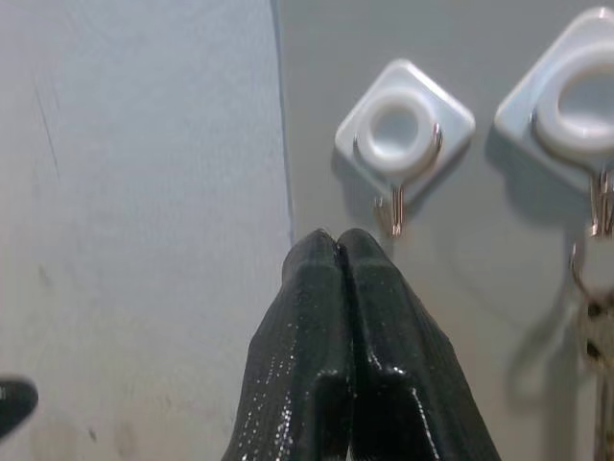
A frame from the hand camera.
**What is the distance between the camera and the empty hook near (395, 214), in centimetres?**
~14.9 cm

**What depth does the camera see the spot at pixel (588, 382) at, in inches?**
~4.8 in

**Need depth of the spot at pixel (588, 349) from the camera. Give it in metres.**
~0.121 m

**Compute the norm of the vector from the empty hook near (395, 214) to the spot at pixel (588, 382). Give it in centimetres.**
~8.2 cm

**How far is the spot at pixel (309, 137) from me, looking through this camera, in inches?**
~6.7 in

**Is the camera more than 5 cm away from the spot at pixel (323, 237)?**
yes

